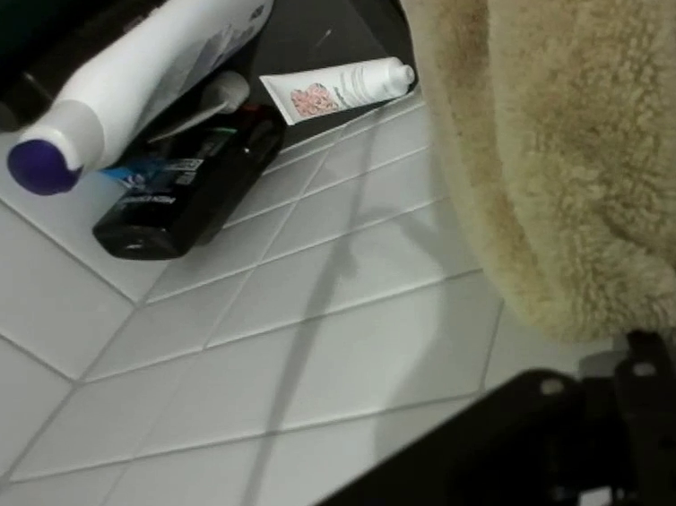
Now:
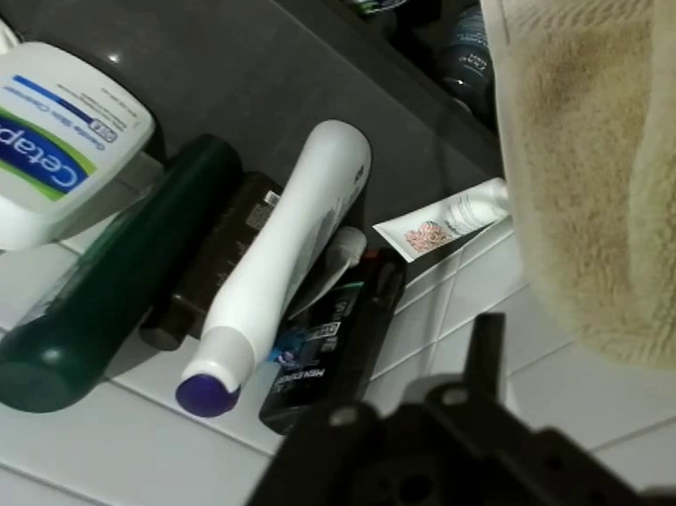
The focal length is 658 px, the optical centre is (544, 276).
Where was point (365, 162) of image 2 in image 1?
[266, 3]
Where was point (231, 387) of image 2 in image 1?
[72, 164]
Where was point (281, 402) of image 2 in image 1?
[121, 220]
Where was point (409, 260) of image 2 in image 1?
[289, 122]
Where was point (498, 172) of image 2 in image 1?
[399, 56]
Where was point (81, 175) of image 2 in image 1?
out of view
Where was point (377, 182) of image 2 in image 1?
[274, 32]
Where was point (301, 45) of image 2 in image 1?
out of view
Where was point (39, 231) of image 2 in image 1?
out of view
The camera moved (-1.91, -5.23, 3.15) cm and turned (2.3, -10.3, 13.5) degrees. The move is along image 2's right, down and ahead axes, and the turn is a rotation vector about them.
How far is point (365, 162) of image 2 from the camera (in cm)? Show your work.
Same point in image 1: (266, 3)
Lens distortion: small
Corrected for the turn = (266, 3) rotated by (-2.3, 10.3, -13.5) degrees = (351, 103)
Shift in y = 103 − 162 = -59 px
Pixels from centre = 103 − 276 = -173 px
Depth = (focal length × move down − pixels from centre × move ahead) ÷ shift = (658 × (-5.23) − (-173) × 3.15) ÷ (-59) = (-3441.34 − (-544.95)) ÷ (-59) = -2896.39 ÷ (-59) = 49.1 cm
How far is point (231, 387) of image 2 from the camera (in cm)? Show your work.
Same point in image 1: (72, 164)
Lens distortion: small
Corrected for the turn = (72, 164) rotated by (-2.3, 10.3, -13.5) degrees = (224, 289)
Shift in y = 289 − 387 = -98 px
Pixels from centre = 289 − 276 = 13 px
Depth = (focal length × move down − pixels from centre × move ahead) ÷ shift = (658 × (-5.23) − 13 × 3.15) ÷ (-98) = (-3441.34 − 40.95) ÷ (-98) = -3482.29 ÷ (-98) = 35.5 cm
